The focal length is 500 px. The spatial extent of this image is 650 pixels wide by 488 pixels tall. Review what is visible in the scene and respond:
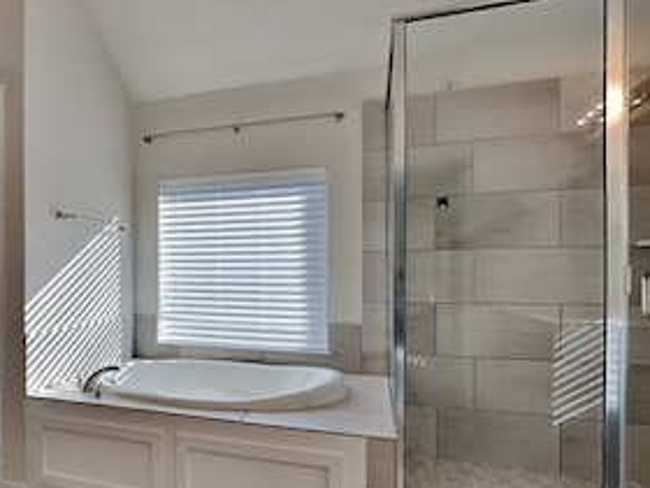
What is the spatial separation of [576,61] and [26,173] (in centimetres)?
262

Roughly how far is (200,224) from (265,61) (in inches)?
41.5

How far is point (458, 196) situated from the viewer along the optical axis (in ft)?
9.65

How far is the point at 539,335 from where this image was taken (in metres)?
2.86

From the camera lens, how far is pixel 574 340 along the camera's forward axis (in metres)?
2.78

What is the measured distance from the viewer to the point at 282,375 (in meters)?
2.78

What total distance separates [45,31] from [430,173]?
209 centimetres

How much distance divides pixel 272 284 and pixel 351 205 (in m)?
0.66

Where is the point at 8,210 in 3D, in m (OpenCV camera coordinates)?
(-1.50, -0.16, 2.11)

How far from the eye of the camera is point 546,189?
9.49 ft

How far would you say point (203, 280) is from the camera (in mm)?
3143

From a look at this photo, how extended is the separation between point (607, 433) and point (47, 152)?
2714mm

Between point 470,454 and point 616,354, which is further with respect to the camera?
point 470,454

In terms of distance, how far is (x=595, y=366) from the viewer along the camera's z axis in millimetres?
2609

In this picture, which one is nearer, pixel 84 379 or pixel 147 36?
pixel 84 379

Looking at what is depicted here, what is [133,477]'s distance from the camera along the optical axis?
1.94 m

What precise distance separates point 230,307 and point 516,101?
1922 millimetres

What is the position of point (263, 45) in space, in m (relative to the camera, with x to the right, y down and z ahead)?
(-0.40, -1.15, 2.97)

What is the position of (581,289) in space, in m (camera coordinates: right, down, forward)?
(1.17, 0.23, 2.78)

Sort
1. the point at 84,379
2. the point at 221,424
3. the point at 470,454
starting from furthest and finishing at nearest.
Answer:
the point at 470,454 → the point at 84,379 → the point at 221,424

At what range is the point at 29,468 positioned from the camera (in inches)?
79.4

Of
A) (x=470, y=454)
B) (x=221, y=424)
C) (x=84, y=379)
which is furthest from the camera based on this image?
(x=470, y=454)

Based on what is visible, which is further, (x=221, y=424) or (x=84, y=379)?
(x=84, y=379)
